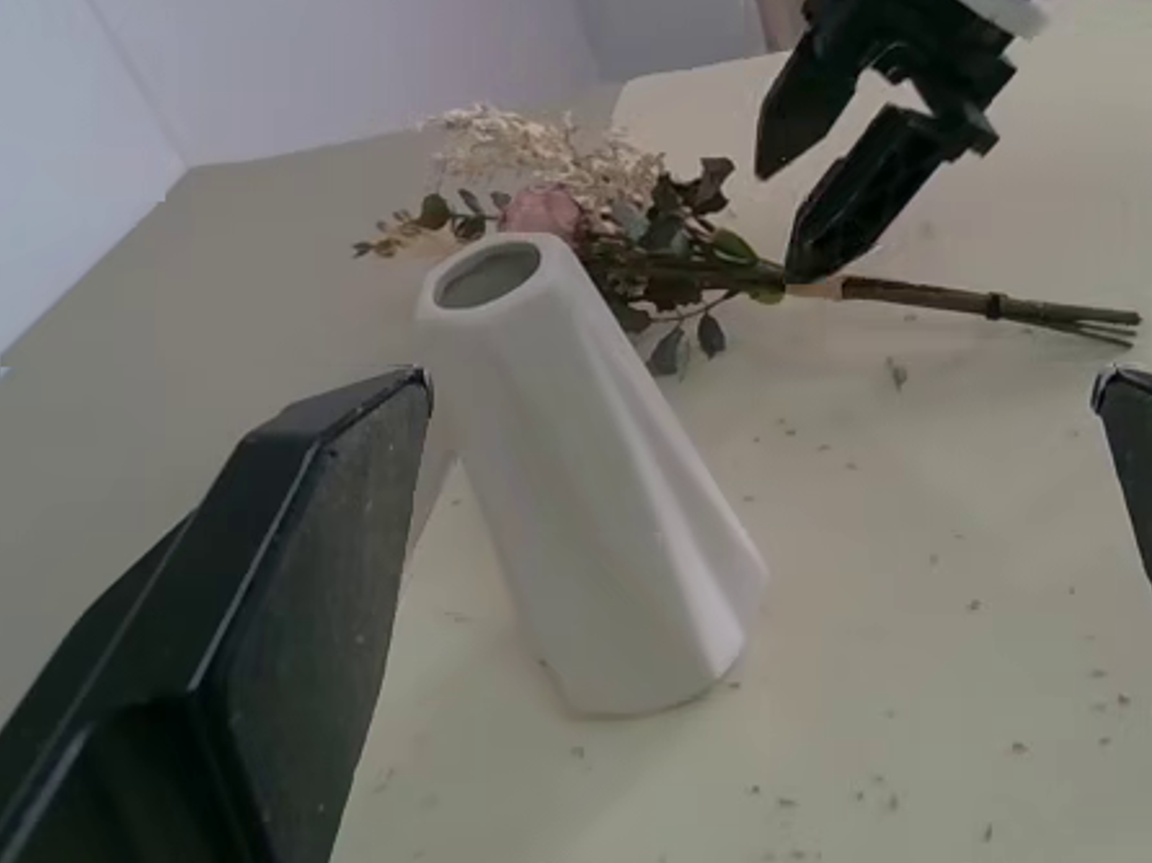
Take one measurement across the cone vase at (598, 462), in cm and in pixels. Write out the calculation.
Physical size ≈ 6.2 cm
Endpoints: (488, 526), (676, 418)
Apparent size = √((676 - 488)² + (526 - 418)²) = 217 px
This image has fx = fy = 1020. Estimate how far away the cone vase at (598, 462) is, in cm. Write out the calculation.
Distance from the camera = focal length × physical size / apparent size = 1020 × 6.2 / 217 = 29.1 cm
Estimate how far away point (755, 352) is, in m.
0.439
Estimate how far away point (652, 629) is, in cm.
29.9
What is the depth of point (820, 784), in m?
0.279
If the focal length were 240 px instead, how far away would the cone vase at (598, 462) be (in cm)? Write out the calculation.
Distance from the camera = focal length × physical size / apparent size = 240 × 6.2 / 217 = 6.9 cm
